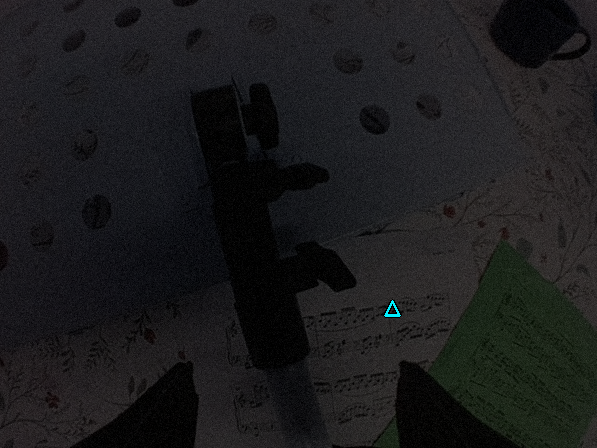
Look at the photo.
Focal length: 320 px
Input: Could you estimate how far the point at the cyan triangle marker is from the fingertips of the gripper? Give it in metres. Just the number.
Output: 0.124
